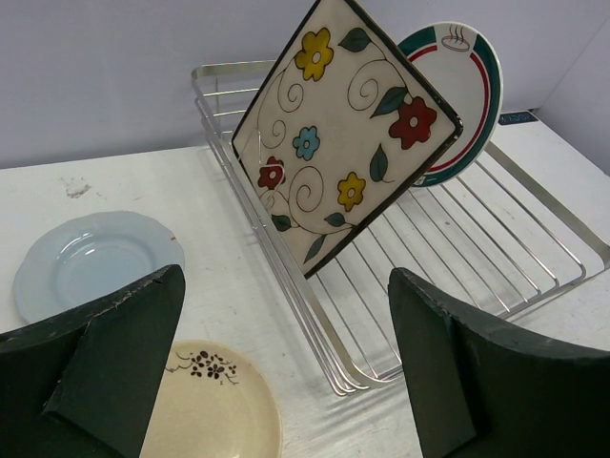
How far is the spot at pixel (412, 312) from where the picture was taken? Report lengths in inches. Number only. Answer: 4.6
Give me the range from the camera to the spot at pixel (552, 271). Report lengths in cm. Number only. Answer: 48.8
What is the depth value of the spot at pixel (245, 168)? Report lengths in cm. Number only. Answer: 44.5
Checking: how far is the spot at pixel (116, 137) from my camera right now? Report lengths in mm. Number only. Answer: 478
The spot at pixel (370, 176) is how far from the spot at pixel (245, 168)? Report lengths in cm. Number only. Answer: 17.7
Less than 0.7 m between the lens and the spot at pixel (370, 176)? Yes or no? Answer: yes
